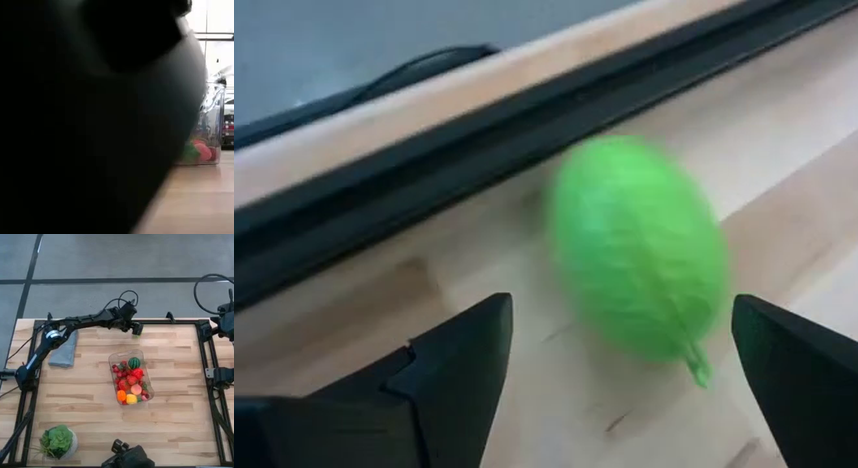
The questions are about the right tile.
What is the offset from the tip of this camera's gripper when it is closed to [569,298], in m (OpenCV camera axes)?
(-0.012, 0.002, 0.035)

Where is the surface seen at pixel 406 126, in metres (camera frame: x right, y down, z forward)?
(-0.042, -0.033, 0.132)

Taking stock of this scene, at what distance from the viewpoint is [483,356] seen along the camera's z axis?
84 millimetres

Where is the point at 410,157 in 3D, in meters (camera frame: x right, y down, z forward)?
(-0.039, -0.022, 0.126)

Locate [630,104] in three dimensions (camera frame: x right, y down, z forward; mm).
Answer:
(30, -46, 148)

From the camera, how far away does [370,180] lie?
12.4 cm

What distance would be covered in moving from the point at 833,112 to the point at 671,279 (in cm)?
15.0

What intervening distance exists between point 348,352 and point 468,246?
4.6 centimetres

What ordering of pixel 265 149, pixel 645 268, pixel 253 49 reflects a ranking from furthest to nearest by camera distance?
pixel 253 49 → pixel 265 149 → pixel 645 268

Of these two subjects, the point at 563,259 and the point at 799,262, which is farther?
the point at 799,262

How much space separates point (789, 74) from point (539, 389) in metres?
0.177

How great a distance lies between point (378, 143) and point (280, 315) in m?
0.056

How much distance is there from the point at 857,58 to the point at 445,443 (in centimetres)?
25.0

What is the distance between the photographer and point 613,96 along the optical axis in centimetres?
14.6

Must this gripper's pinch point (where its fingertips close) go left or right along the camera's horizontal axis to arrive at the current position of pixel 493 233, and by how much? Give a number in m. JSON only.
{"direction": "left", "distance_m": 0.038}

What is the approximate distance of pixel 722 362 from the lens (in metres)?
0.151

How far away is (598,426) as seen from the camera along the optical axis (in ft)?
0.450

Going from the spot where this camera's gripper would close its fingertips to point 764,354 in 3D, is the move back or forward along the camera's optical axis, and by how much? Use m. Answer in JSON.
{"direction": "back", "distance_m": 0.022}

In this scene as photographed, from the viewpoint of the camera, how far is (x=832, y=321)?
6.53 inches

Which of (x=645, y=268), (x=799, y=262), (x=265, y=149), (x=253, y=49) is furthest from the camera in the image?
(x=253, y=49)

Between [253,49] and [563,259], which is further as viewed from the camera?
[253,49]

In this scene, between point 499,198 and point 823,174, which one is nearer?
point 499,198

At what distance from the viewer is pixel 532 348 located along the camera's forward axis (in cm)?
13.8

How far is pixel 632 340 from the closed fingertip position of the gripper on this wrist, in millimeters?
11

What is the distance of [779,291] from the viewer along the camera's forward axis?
0.163 meters

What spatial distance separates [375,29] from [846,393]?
1158 millimetres

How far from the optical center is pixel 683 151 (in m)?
0.165
